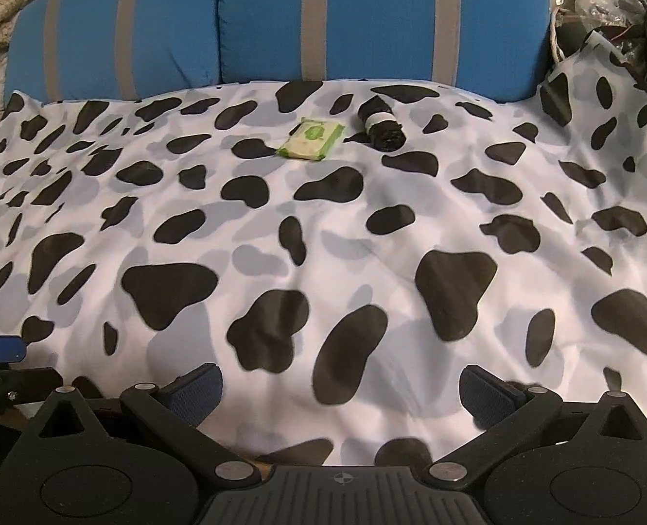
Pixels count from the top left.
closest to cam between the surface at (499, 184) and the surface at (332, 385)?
Between the surface at (332, 385) and the surface at (499, 184), the nearer to the camera turns out to be the surface at (332, 385).
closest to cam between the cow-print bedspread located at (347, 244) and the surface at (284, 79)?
Between the surface at (284, 79) and the cow-print bedspread located at (347, 244), the nearer to the camera turns out to be the cow-print bedspread located at (347, 244).
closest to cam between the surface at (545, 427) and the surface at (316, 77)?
Between the surface at (316, 77) and the surface at (545, 427), the nearer to the camera turns out to be the surface at (545, 427).
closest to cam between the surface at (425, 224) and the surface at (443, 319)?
Between the surface at (443, 319) and the surface at (425, 224), the nearer to the camera turns out to be the surface at (443, 319).
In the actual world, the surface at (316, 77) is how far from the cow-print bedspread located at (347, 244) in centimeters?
The surface at (316, 77) and the cow-print bedspread located at (347, 244) are 38.9 centimeters apart.
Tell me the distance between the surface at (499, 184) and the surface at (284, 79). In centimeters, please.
The surface at (284, 79) lies at a distance from the surface at (499, 184) of about 41.8 centimeters.
